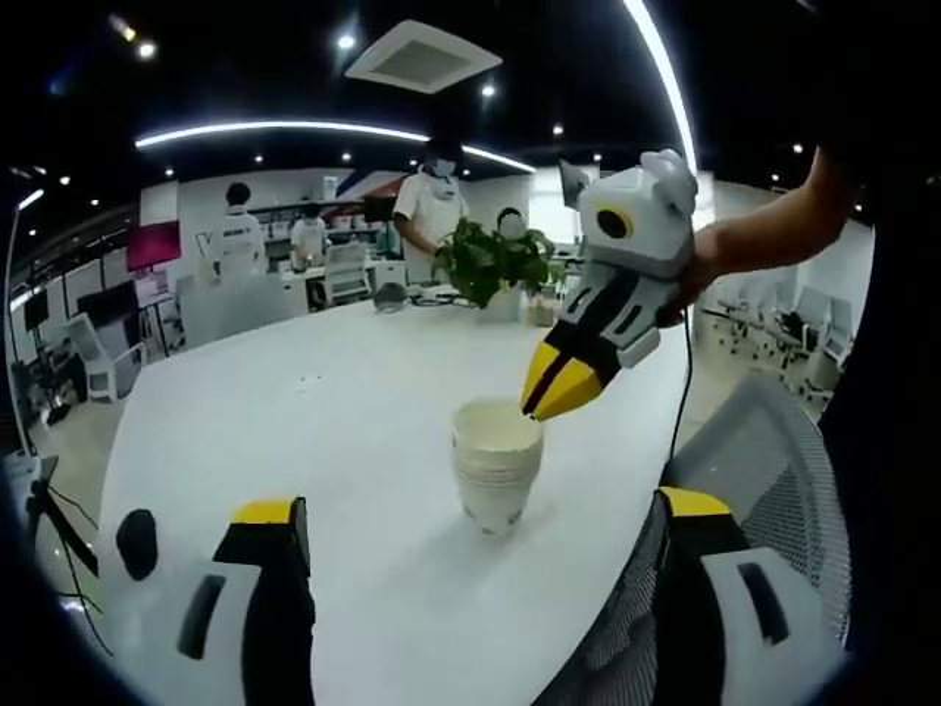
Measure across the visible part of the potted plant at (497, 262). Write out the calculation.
Actual size ≈ 27.2 cm
Edges: (467, 299), (525, 230)
Size in pixels = √((525 − 467)² + (299 − 230)²) = 90 px
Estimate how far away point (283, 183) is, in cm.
411.8
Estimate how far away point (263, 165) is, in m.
3.671
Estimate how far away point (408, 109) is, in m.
3.157
